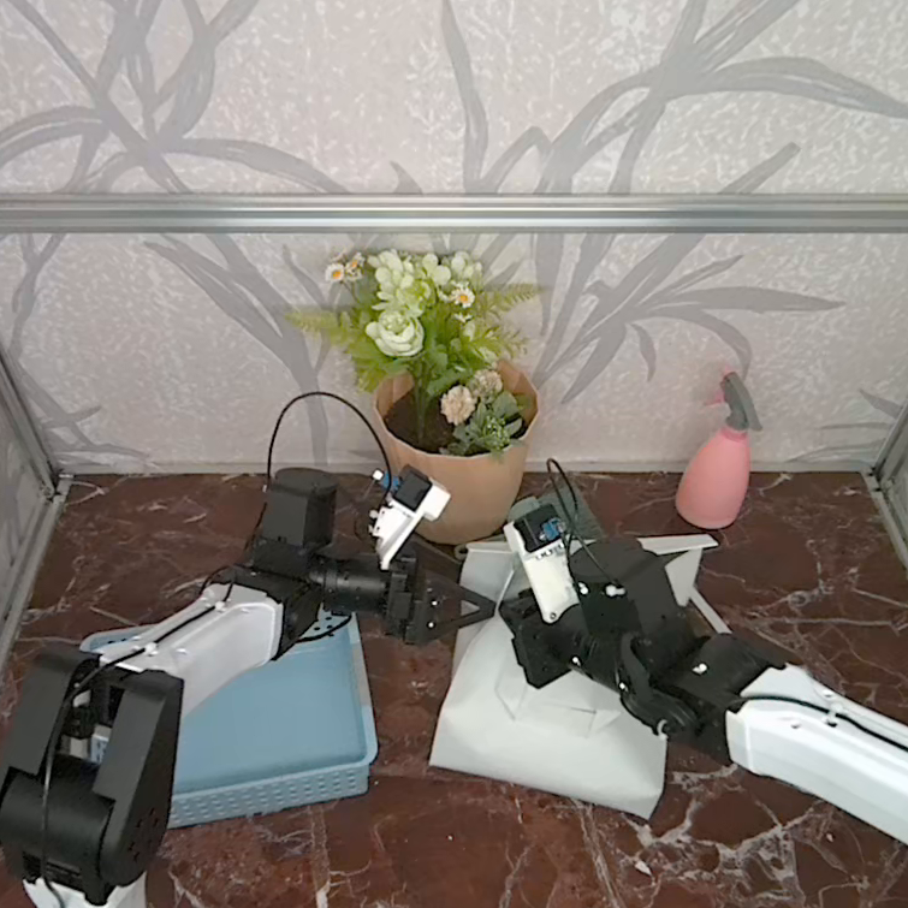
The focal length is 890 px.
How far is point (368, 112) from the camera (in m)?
0.90
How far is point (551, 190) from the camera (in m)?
0.97
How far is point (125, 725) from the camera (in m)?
0.52
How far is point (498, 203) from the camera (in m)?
0.97
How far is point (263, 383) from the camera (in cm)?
117.0
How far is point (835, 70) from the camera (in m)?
0.87
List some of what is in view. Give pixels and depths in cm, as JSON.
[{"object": "pink spray bottle", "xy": [713, 493], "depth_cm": 114.6}, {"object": "potted white flower plant", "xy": [433, 334], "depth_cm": 94.3}]
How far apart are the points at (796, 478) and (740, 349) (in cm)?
21.5
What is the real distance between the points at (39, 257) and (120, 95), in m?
0.23
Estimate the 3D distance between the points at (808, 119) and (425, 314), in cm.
44.3
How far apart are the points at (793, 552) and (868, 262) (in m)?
0.36
